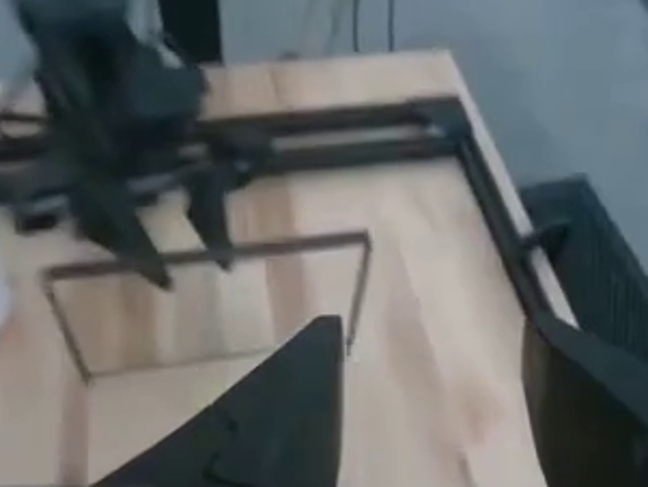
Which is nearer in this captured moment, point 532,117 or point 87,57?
point 87,57

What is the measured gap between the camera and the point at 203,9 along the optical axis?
0.902m

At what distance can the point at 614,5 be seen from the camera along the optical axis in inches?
101.51

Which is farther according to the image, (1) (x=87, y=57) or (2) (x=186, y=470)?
(1) (x=87, y=57)

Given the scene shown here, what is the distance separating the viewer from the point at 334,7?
7.960 ft

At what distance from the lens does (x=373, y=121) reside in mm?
758

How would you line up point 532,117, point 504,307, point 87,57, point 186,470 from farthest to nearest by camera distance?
point 532,117 > point 504,307 > point 87,57 > point 186,470

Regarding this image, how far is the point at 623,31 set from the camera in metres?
2.486

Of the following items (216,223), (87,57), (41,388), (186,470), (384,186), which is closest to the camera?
(186,470)

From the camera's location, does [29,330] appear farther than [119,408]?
Yes

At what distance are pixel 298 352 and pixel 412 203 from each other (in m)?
0.628

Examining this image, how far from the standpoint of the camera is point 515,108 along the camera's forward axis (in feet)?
7.187

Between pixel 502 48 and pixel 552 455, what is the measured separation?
2.471 meters

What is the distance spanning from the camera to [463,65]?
7.588 feet

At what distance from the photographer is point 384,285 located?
2.122 ft

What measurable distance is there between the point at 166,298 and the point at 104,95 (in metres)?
0.216

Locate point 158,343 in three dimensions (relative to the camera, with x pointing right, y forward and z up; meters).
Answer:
(-0.138, 0.600, -0.083)

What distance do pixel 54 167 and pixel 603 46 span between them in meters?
2.390

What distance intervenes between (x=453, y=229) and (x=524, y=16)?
6.842 ft

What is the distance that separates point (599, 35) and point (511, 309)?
2163 millimetres

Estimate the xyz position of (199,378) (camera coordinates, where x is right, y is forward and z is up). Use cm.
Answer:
(-9.3, 54.1, -10.2)

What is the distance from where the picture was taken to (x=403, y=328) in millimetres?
621

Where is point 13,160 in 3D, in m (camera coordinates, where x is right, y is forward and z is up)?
(-0.302, 0.700, 0.082)
